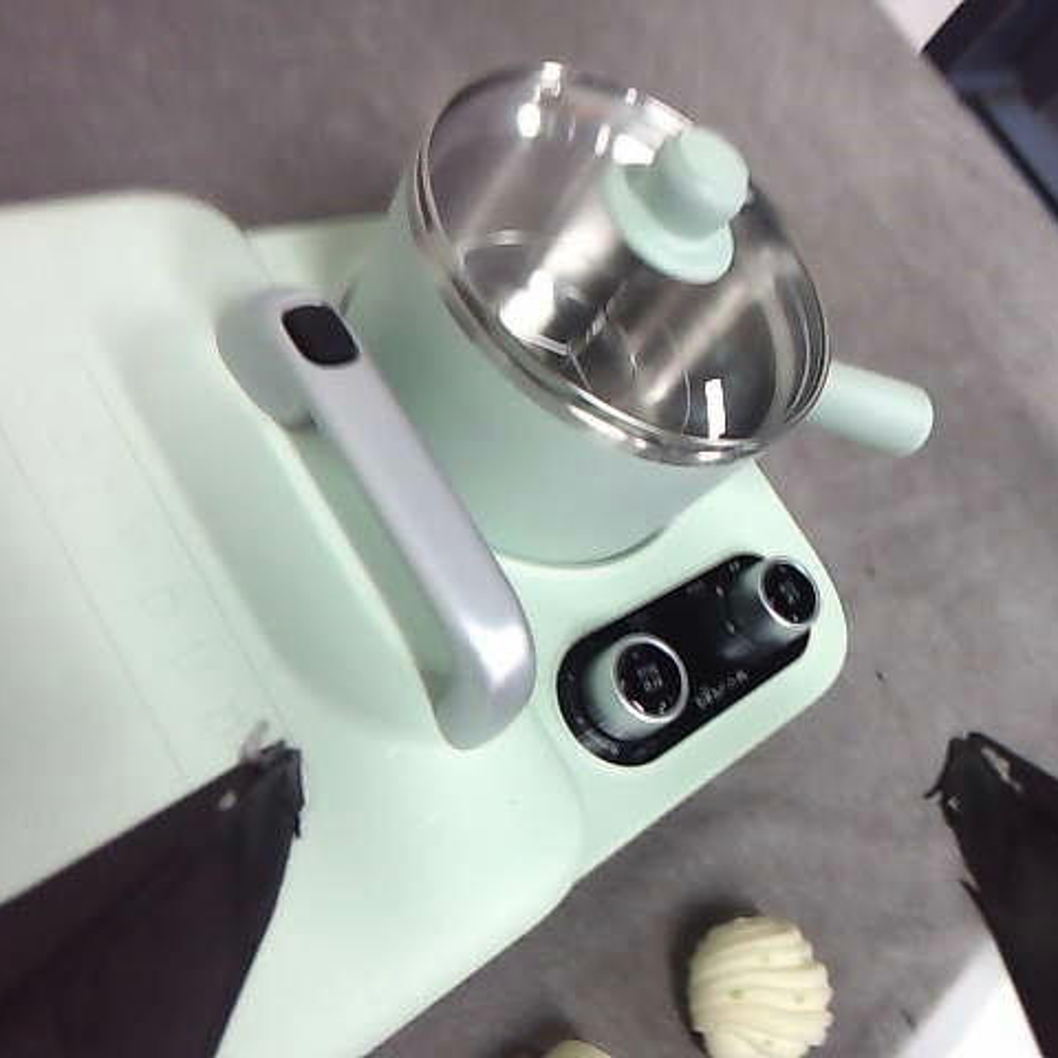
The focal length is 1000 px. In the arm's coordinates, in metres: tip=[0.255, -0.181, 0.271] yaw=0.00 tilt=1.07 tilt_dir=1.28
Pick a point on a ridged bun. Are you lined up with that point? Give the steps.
Ridged bun: at (763, 984)
Spot straight below the gripper: (325, 1017)
Gap right in the picture ≈ 0.167 m
Gap up in the picture ≈ 0.035 m
Picture right, in the arm's axes = (cos(yaw), sin(yaw)) = (cos(0.00), sin(0.00)) = (1.000, 0.000)
Picture up, in the arm's axes = (-sin(yaw), cos(yaw)) = (0.000, 1.000)
Move = gap right · picture right + gap up · picture up = 0.167 · (1.000, 0.000) + 0.035 · (0.000, 1.000) = (0.167, 0.035) m
Target = tip + move = (0.255, -0.181) + (0.167, 0.035) = (0.422, -0.146) m
Length of the move = √(0.167² + 0.035²) = 0.171 m
Lined up (within 0.02 m)? 0.171 ≥ 0.02, so no
